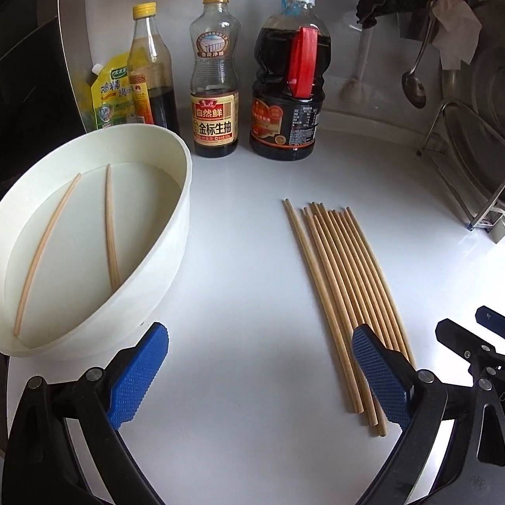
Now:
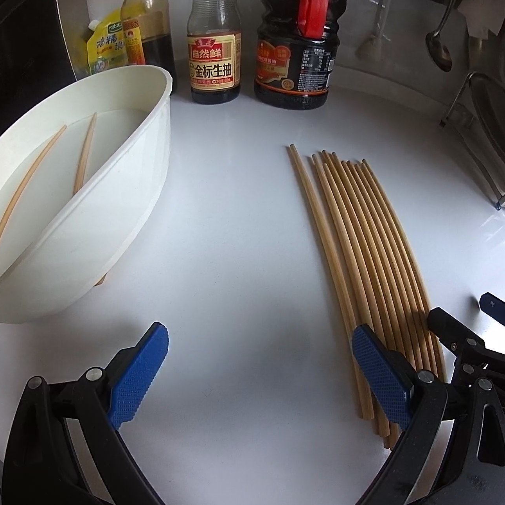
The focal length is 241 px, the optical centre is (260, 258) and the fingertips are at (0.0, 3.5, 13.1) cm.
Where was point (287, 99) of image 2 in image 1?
[279, 152]
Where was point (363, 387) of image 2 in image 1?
[360, 391]
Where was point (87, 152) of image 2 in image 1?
[111, 205]
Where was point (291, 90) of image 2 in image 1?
[283, 144]
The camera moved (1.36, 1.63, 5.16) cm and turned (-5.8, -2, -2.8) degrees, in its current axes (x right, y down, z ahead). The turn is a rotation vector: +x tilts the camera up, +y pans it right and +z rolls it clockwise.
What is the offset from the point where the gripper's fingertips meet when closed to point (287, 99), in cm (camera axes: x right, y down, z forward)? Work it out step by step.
Match in image 1: (279, 152)
Lens distortion: too large to triangulate
Depth by eye ≈ 24.9 cm
Right of the camera ≈ 3.3 cm
Down from the camera ≈ -19.6 cm
Offset = (right, down, depth) − fingertips = (3.3, -19.6, 24.9) − (0.0, 3.5, 13.1) = (3.3, -23.1, 11.8) cm
Would closing now pinch that exact spot? no
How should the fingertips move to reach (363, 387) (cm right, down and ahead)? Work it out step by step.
Match in image 1: (360, 391)
Lens distortion: too large to triangulate
Depth by eye ≈ 12.5 cm
Right of the camera ≈ 6.4 cm
Down from the camera ≈ 8.1 cm
Offset = (right, down, depth) − fingertips = (6.4, 8.1, 12.5) − (0.0, 3.5, 13.1) = (6.4, 4.6, -0.6) cm
Would closing now pinch that exact spot? no
